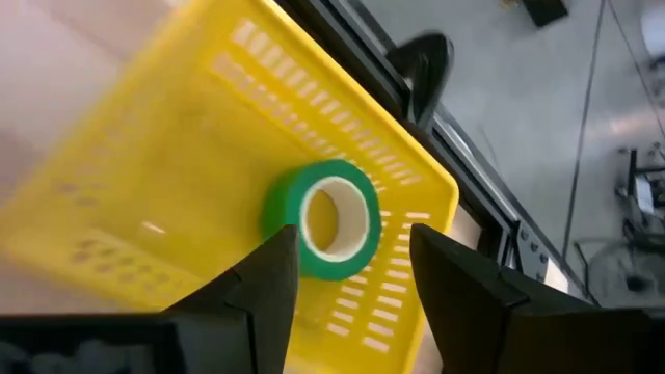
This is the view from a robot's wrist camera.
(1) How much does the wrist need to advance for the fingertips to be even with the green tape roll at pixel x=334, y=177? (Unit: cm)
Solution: 7.2 cm.
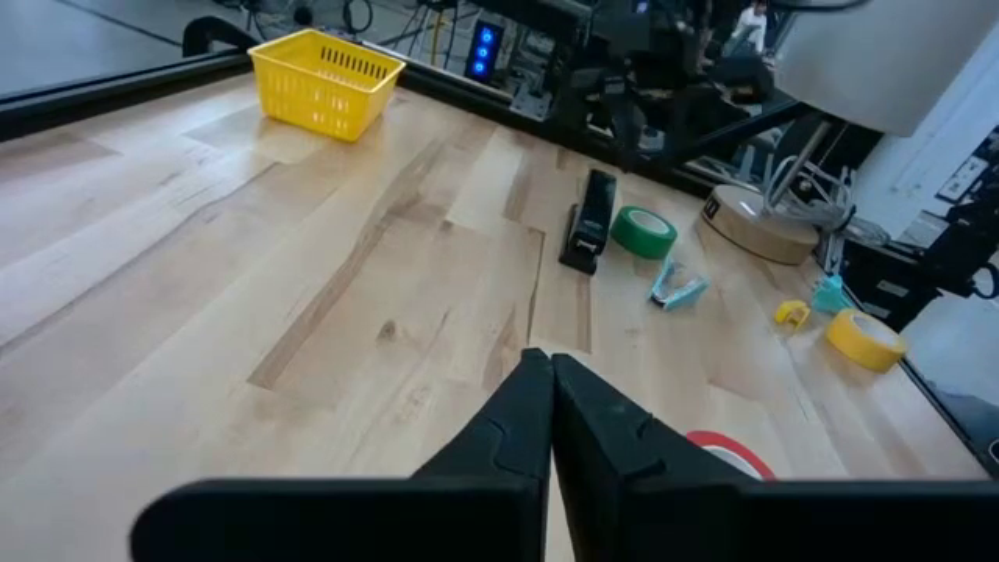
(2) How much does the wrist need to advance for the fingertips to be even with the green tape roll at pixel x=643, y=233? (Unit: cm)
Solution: 37.7 cm.
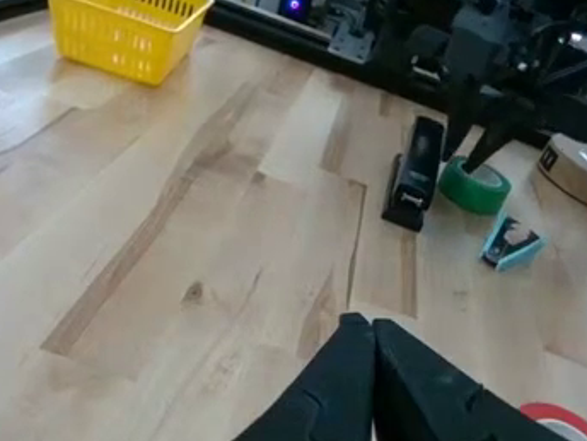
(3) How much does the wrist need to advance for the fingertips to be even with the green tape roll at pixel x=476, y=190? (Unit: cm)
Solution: 38.0 cm.
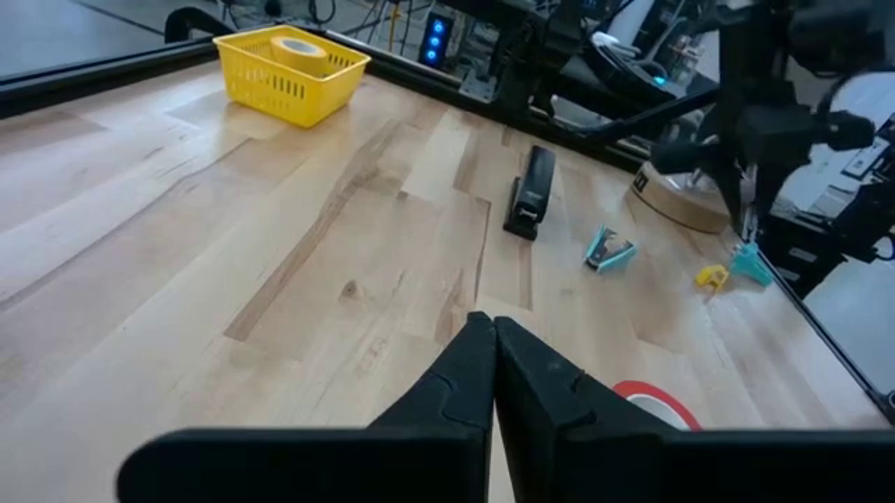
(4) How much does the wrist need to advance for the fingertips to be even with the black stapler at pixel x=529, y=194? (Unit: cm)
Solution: 33.6 cm.
